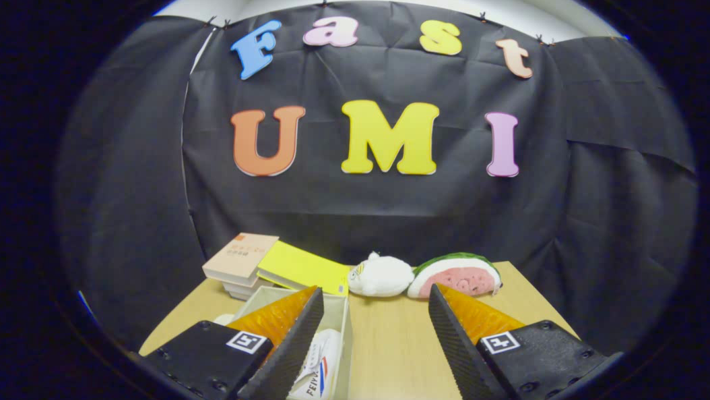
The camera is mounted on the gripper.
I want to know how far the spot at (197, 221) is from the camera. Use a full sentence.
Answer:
The depth of the spot at (197, 221) is 81 centimeters.
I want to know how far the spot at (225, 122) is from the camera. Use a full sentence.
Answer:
The depth of the spot at (225, 122) is 70 centimeters.
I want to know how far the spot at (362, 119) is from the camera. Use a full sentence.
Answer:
The depth of the spot at (362, 119) is 67 centimeters.
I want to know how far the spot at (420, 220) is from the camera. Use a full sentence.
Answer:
The depth of the spot at (420, 220) is 74 centimeters.
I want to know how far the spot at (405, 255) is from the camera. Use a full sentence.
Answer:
The depth of the spot at (405, 255) is 77 centimeters.
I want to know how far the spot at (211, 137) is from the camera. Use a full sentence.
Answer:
The depth of the spot at (211, 137) is 71 centimeters.
